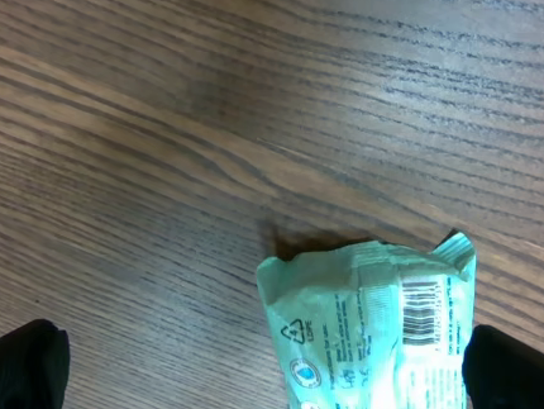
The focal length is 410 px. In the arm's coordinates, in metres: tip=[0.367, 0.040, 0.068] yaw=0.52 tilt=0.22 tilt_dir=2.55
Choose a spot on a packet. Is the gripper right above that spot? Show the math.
Packet: pixel (367, 302)
Spot straight below the gripper: (274, 234)
Offset right in the picture ≈ 0.036 m
Offset up in the picture ≈ -0.017 m
Picture right, in the arm's axes = (cos(yaw), sin(yaw)) = (cos(0.52), sin(0.52)) = (0.868, 0.497)
Picture up, in the arm's axes = (-sin(yaw), cos(yaw)) = (-0.497, 0.868)
Move = offset right × picture right + offset up × picture up = 0.036 × (0.868, 0.497) + (-0.017) × (-0.497, 0.868) = (0.040, 0.003) m
Goal = tip + move = (0.367, 0.040) + (0.040, 0.003) = (0.407, 0.043) m
Distance to move = √(0.040² + 0.003²) = 0.040 m
Lined up (within 0.02 m)? 0.040 ≥ 0.02, so no
